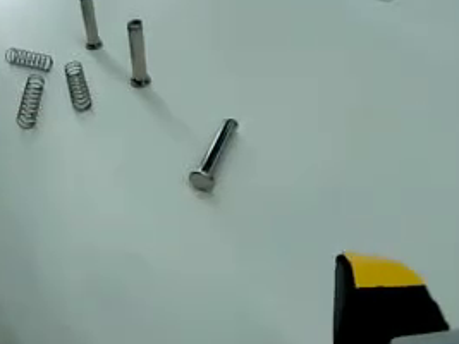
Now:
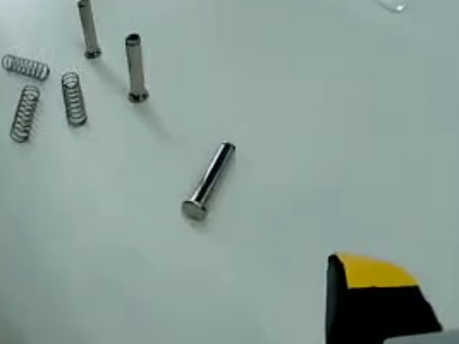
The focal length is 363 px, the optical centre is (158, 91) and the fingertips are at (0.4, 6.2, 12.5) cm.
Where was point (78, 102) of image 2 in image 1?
[82, 88]
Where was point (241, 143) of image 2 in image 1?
[242, 122]
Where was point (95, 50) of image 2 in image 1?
[96, 42]
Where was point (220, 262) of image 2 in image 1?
[225, 242]
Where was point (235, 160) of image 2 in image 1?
[238, 136]
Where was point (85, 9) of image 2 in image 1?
[86, 1]
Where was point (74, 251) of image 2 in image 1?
[74, 246]
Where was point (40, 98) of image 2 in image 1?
[44, 87]
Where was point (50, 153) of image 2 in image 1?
[54, 140]
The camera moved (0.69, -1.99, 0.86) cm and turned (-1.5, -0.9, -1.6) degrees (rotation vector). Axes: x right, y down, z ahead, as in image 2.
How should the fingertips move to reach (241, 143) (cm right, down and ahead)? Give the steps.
In image 1: (242, 122)
Lens distortion: small
Without the rotation = (242, 122) rotated by (1.5, 0.9, 1.6) degrees = (247, 115)
Disparity in y = 115 - 143 = -28 px
Pixels from centre = 115 - 91 = 24 px
Depth = (focal length * move down - pixels from centre * move ahead) / disparity = (363 * (-1.99) - 24 * 0.86) / (-28) = (-722.37 - 20.64) / (-28) = -743.01 / (-28) = 26.5 cm
Right of the camera: about 6.2 cm
Down from the camera: about 3.9 cm
From the fingertips = (right, down, depth) - fingertips = (6.2, 3.9, 26.5) - (0.4, 6.2, 12.5) = (5.8, -2.3, 14.0) cm
If I closed now, would that point be between the fingertips? no
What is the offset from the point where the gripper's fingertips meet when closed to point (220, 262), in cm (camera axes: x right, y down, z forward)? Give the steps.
In image 1: (225, 242)
Lens distortion: too large to triangulate
Depth: about 19.2 cm
Right of the camera: about 3.6 cm
Down from the camera: about 9.9 cm
From the fingertips = (right, down, depth) - fingertips = (3.6, 9.9, 19.2) - (0.4, 6.2, 12.5) = (3.2, 3.7, 6.7) cm
If I closed now, would that point be between the fingertips? no
